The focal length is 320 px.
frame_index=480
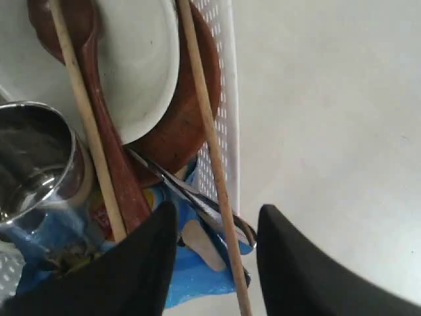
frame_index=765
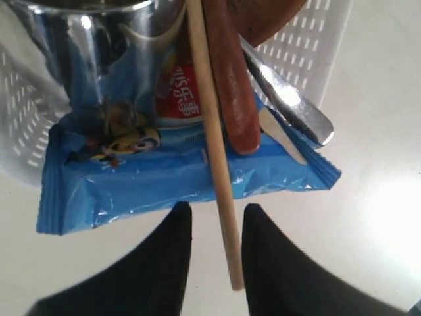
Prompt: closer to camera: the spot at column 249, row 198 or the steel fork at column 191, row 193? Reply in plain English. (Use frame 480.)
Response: Looking at the spot at column 249, row 198 and the steel fork at column 191, row 193, what sits nearer the lens is the steel fork at column 191, row 193.

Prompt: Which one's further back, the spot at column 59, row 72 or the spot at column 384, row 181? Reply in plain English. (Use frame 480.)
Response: Of the two, the spot at column 59, row 72 and the spot at column 384, row 181, the farther is the spot at column 384, row 181.

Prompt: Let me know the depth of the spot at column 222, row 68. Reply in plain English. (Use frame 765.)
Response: The z-distance from the camera to the spot at column 222, row 68 is 12.8 cm.

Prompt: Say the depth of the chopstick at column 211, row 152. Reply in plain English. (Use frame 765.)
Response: Measured from the camera, the chopstick at column 211, row 152 is 13.2 cm away.

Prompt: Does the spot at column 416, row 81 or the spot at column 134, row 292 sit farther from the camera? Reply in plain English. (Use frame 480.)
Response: Of the spot at column 416, row 81 and the spot at column 134, row 292, the one with the larger depth is the spot at column 416, row 81.

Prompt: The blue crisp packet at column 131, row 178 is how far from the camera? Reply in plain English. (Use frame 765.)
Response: The distance between the camera and the blue crisp packet at column 131, row 178 comes out to 12.9 cm.

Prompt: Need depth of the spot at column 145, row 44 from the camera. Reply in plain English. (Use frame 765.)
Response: The distance between the lens and the spot at column 145, row 44 is 11.1 cm.

